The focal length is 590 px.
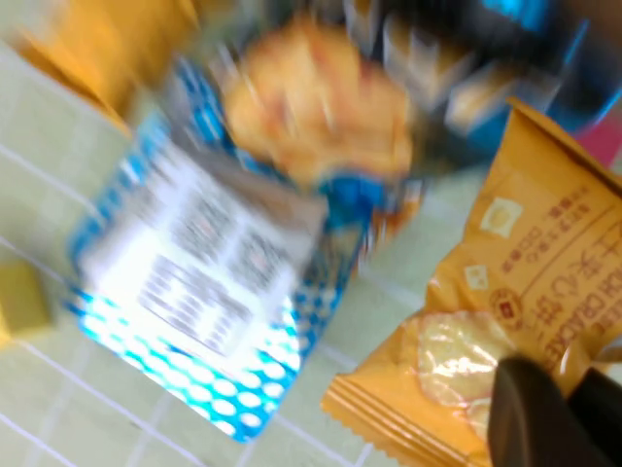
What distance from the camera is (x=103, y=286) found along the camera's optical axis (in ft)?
0.817

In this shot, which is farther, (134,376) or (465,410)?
(134,376)

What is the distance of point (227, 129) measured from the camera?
24.2 cm

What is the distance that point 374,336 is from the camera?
0.930ft

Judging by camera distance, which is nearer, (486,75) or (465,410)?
(465,410)

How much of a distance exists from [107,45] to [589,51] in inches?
7.81

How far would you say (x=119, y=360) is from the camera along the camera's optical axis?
30.4cm

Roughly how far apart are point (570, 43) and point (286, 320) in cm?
14.7

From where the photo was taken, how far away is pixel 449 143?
8.78 inches

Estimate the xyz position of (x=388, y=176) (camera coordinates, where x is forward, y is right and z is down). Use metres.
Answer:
(0.240, 0.032, -0.028)

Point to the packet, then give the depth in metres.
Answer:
(486, 341), 0.110 metres

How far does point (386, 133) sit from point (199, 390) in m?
0.133

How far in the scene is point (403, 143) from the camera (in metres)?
0.227

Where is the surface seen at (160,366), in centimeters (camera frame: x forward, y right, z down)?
(25.3, -6.3, 5.1)

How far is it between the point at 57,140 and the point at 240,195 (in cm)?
12.4

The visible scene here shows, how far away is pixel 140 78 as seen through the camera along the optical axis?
0.885 feet

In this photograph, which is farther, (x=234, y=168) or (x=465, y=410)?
(x=234, y=168)

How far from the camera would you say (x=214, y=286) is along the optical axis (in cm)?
24.4
